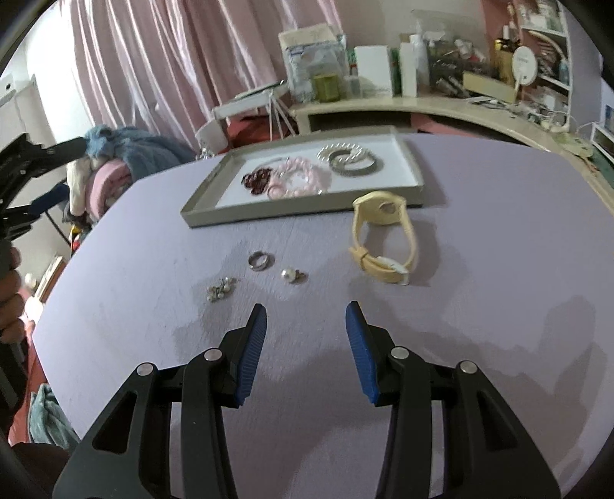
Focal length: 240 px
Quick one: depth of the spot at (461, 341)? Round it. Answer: Close to 13 cm.
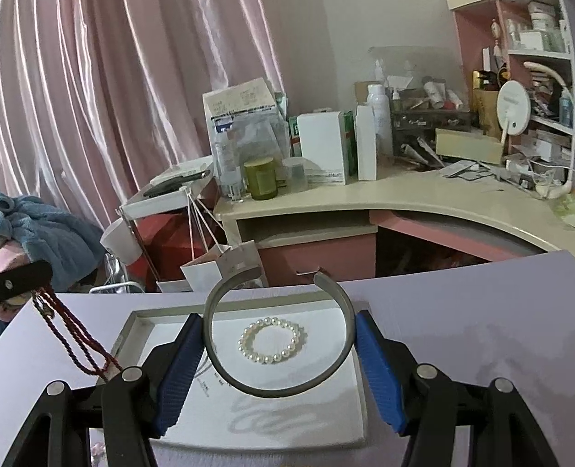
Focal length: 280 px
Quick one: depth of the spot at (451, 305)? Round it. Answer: Close to 30 cm.
